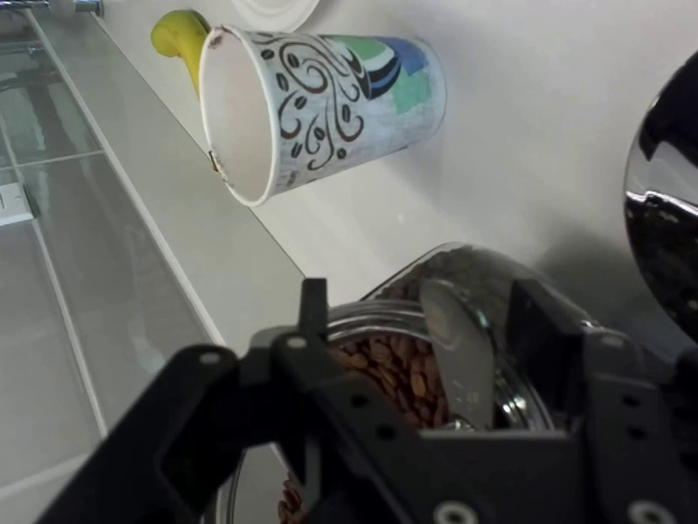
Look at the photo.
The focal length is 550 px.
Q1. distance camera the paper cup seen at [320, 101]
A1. Roughly 24.7 cm.

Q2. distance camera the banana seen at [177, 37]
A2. Roughly 54.7 cm.

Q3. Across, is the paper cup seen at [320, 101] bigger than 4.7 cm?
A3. Yes.

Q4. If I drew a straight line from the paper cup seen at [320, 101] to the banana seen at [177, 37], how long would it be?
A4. Roughly 36.4 cm.

